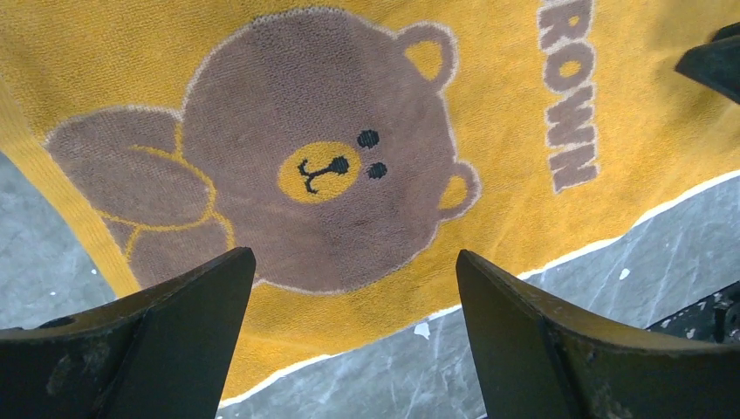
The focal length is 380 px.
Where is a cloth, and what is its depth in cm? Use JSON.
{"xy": [355, 135], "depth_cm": 20.6}
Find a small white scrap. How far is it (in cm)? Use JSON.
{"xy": [422, 327], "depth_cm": 26.7}
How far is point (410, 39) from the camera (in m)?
0.195
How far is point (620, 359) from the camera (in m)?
0.053
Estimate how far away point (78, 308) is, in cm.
19.9
